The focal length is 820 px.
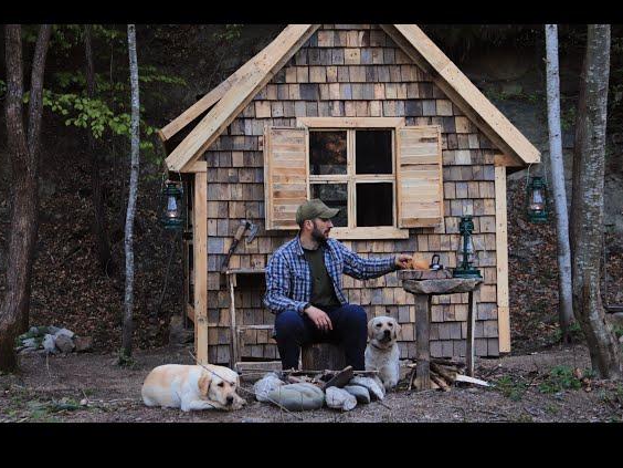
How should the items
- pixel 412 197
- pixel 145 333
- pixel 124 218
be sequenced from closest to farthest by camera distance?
pixel 412 197
pixel 145 333
pixel 124 218

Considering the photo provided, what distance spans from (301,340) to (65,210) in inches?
404

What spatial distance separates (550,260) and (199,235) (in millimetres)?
7736

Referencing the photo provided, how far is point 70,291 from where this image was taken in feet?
46.0

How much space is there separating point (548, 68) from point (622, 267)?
4482 mm

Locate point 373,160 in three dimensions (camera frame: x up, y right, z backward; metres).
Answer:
(0.77, 0.66, -8.68)

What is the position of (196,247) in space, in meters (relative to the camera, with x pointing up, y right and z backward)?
(-0.14, -1.19, -8.48)

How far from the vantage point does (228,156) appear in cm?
849

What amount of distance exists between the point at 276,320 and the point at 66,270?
9.13 meters

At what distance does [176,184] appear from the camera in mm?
9012

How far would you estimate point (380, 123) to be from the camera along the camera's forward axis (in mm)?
8595

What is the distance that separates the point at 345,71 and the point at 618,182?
805 centimetres

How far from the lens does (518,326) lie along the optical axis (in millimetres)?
12107

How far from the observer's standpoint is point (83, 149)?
1638cm

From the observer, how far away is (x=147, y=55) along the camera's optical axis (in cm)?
1779

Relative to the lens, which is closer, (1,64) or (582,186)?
(582,186)

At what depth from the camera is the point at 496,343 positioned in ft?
28.6

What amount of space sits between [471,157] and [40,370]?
5175 mm

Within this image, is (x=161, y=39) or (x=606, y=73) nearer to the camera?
(x=606, y=73)

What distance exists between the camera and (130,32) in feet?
35.8

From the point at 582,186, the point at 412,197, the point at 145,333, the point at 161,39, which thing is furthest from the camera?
the point at 161,39

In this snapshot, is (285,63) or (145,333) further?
(145,333)

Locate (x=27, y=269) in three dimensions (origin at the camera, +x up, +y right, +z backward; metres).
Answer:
(-0.37, -2.99, -8.68)
